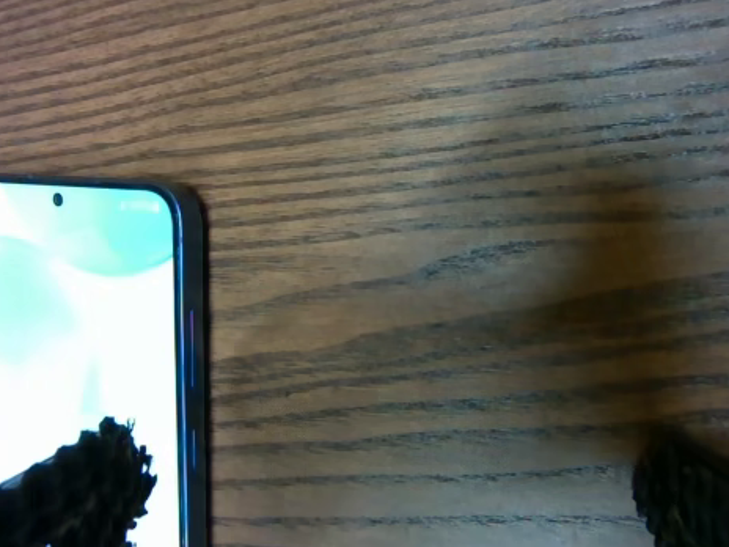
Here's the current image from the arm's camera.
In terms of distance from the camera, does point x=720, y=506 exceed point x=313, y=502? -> No.
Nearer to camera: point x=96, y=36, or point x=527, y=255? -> The closer one is point x=527, y=255.
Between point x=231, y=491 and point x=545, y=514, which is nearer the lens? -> Point x=545, y=514 sits closer.
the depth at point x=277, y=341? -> 12.3 centimetres or so.
